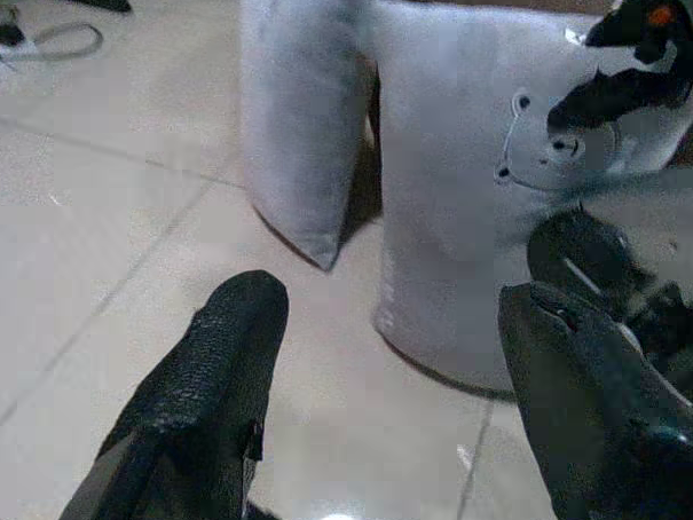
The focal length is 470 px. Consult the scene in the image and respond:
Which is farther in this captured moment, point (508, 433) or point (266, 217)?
point (266, 217)

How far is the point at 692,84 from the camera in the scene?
0.262 metres

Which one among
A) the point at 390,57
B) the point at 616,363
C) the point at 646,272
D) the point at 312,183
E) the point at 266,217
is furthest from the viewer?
the point at 266,217

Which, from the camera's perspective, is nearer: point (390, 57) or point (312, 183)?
point (390, 57)

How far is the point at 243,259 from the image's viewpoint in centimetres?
76.1

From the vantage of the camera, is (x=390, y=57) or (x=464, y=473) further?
(x=464, y=473)

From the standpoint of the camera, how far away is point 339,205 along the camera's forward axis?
68.2cm

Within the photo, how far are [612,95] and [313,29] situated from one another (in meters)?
0.332

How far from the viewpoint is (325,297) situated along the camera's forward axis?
705 mm

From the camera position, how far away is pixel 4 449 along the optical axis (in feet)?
2.001

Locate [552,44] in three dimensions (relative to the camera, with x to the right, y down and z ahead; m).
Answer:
(0.145, -0.152, 0.325)

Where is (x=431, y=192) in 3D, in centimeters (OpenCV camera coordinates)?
(7.8, -6.1, 42.8)

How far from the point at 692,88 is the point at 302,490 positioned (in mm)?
536

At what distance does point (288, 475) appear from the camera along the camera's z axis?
56.7cm

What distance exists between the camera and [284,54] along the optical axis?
1.812 ft

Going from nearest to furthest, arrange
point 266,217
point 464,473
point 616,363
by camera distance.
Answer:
point 616,363 < point 464,473 < point 266,217

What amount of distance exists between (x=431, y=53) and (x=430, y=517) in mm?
493

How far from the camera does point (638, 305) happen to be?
1.076 feet

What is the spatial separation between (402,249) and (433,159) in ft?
0.396

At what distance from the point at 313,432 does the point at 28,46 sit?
1.273 meters

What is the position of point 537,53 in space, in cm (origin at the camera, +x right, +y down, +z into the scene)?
(13.7, -14.8, 33.2)

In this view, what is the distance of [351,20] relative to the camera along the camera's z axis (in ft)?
1.600
